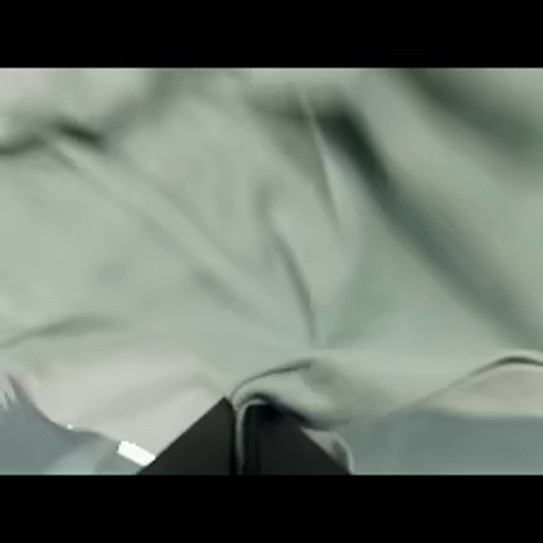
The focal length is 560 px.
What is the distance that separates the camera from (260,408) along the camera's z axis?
0.585ft

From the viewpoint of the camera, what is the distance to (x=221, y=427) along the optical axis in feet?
0.525

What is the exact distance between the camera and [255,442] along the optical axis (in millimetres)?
158
